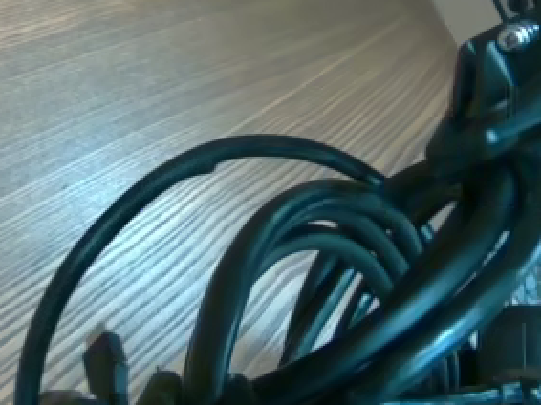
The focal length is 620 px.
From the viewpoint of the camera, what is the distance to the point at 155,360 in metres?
0.384

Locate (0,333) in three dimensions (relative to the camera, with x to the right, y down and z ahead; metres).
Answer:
(-0.143, 0.070, 0.317)

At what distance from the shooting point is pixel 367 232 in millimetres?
138

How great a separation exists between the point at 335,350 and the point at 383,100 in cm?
61.6

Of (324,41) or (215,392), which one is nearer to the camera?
(215,392)

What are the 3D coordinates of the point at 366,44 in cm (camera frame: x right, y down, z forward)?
(10.6, -17.8, 71.0)

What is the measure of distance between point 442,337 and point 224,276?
0.038 meters

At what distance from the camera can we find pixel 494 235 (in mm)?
120

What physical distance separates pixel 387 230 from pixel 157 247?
0.943 feet

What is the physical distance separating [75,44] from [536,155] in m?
0.350

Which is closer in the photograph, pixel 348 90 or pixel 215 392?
pixel 215 392

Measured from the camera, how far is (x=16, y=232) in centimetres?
34.0

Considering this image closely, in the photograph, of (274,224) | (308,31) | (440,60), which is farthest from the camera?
(440,60)

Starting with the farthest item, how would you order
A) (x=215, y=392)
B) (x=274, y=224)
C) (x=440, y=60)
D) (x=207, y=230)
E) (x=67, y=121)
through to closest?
(x=440, y=60)
(x=207, y=230)
(x=67, y=121)
(x=274, y=224)
(x=215, y=392)

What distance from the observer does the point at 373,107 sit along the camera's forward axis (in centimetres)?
67.5

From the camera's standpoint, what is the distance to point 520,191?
12.7 cm

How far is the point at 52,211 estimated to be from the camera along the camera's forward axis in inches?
14.21

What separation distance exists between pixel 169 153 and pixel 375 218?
0.322m

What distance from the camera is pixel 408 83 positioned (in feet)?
2.472

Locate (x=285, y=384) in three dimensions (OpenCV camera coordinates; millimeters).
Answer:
(2, 30, 103)

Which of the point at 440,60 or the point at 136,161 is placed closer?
the point at 136,161

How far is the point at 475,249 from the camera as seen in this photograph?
11.7 centimetres

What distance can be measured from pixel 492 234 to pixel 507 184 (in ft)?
0.042
